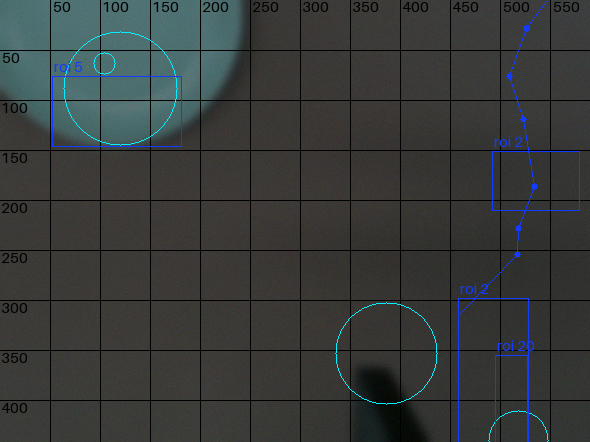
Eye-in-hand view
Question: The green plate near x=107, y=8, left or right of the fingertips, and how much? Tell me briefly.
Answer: From here, 2.4 in left.

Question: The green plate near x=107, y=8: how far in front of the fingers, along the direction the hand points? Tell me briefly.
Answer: About 15.2 in along the axis.

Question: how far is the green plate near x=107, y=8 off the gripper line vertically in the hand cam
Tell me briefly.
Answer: About 4.5 in up.

